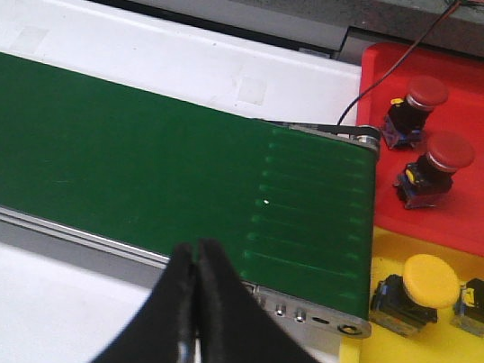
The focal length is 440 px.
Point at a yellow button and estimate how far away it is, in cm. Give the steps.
Position in the image: (422, 287)
Opposite edges: (426, 306), (436, 256)
Span in the image = √((436 - 426)² + (306 - 256)²) = 51 px
Actual span ≈ 3.7 cm
Depth = focal length × actual span / span in the image = 440 × 3.7 / 51 = 31.9 cm
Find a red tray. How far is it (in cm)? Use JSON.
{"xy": [448, 211], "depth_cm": 42.5}
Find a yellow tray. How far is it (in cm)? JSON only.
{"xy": [439, 356], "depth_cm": 34.7}
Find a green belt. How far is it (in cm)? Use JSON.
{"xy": [133, 158], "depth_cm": 36.0}
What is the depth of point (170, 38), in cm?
56.2
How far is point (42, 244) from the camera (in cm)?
38.7
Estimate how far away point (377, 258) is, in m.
0.393
